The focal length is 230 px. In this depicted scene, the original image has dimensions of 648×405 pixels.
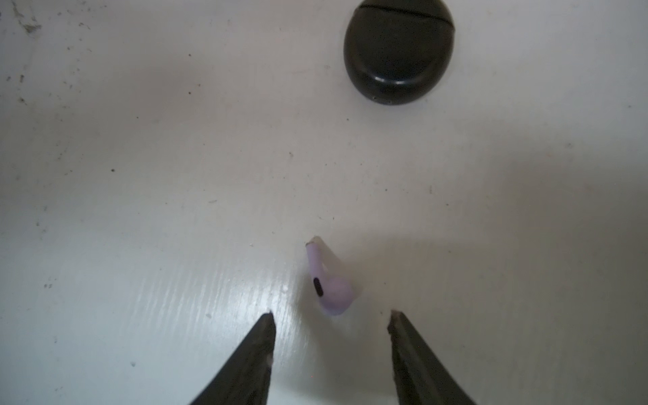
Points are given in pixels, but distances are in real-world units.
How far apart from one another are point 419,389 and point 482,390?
0.203 feet

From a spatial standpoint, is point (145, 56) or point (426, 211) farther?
point (145, 56)

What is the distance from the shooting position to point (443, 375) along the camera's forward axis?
63 mm

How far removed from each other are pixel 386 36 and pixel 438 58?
2.4 centimetres

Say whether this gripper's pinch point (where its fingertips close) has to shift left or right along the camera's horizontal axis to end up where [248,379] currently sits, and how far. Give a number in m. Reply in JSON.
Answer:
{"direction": "left", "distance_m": 0.023}

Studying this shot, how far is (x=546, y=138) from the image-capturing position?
0.347ft

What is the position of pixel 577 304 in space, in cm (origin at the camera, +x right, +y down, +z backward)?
(10.7, 4.5, -9.9)

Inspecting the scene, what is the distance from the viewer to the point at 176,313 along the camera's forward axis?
0.12 metres

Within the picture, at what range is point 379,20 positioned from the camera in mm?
101

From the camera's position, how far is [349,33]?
4.11 inches

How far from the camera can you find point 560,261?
0.332 feet

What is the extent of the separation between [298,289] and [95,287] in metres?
0.11

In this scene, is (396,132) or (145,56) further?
(145,56)

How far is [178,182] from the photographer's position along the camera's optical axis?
12.5 centimetres

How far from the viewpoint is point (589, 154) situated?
103 millimetres

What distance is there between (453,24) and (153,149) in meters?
0.16

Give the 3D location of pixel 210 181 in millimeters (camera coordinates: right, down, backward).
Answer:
(-66, -7, -122)

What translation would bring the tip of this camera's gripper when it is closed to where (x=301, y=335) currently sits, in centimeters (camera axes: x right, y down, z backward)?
(-1.4, 1.4, -1.8)

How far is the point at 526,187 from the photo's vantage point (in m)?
0.10

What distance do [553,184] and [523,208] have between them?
0.02m

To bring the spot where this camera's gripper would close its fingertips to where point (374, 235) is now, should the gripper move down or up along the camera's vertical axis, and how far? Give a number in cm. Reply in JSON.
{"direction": "up", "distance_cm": 3.2}

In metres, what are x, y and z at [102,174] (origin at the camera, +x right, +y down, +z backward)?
(-0.133, -0.011, -0.131)

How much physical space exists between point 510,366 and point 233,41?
205 millimetres

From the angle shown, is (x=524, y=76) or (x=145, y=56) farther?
(x=145, y=56)

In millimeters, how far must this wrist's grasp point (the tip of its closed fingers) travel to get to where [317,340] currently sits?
24
